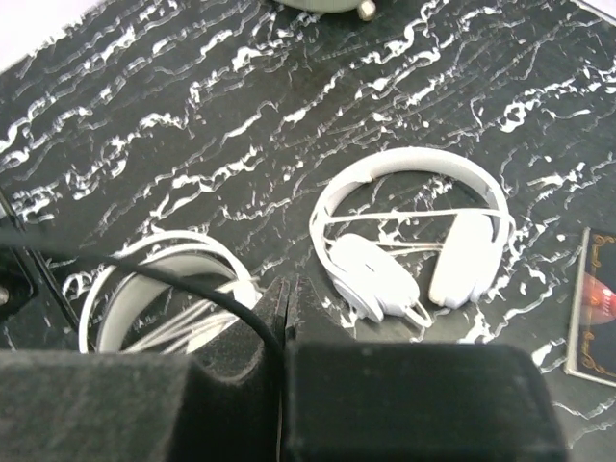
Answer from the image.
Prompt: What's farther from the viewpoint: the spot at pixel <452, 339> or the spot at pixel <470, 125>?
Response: spot at pixel <470, 125>

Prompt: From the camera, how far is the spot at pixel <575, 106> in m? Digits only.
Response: 0.466

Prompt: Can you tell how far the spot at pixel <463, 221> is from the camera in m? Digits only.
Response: 0.370

